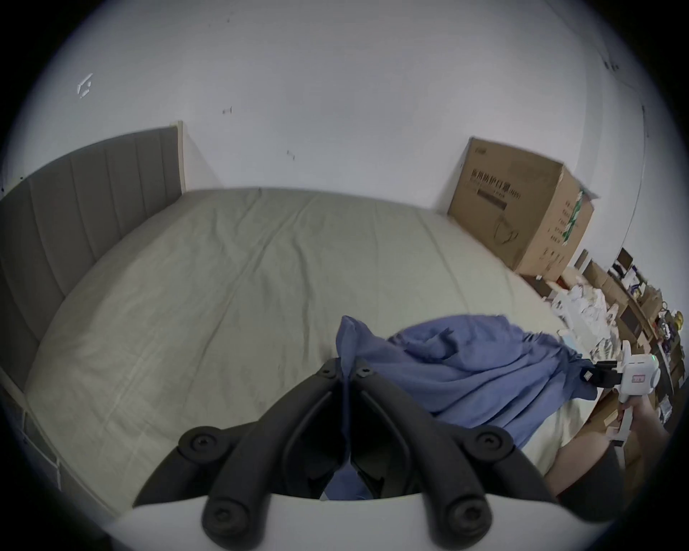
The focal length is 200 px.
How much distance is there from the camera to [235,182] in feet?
2.78

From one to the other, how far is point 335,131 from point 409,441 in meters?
1.02

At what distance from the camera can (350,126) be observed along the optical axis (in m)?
0.77

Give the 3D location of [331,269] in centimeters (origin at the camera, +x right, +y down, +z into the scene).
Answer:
(-2.9, -1.5, 43.4)

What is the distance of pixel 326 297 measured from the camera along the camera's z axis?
363 millimetres

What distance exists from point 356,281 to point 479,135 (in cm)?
116.2

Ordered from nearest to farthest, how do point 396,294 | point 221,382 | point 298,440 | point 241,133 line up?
point 298,440
point 221,382
point 396,294
point 241,133

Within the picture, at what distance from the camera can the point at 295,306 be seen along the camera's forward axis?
0.33m

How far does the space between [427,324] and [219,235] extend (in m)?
0.54

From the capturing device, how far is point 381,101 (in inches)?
27.65

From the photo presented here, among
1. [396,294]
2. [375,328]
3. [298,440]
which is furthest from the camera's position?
[396,294]

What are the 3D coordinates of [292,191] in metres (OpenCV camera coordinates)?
(-0.239, -0.389, 0.867)

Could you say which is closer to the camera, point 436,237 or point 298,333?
point 298,333

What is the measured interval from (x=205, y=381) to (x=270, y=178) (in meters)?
0.92

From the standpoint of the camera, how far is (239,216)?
1.907 feet

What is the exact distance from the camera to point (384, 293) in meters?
0.40

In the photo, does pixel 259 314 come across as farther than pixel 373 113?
No

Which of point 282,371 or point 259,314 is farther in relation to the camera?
point 259,314

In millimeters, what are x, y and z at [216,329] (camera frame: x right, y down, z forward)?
(-196, 81, 266)

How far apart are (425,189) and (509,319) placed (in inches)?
33.30

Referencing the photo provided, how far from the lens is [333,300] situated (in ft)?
1.19

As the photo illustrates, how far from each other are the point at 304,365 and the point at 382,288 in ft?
0.73

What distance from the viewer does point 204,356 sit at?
0.23m
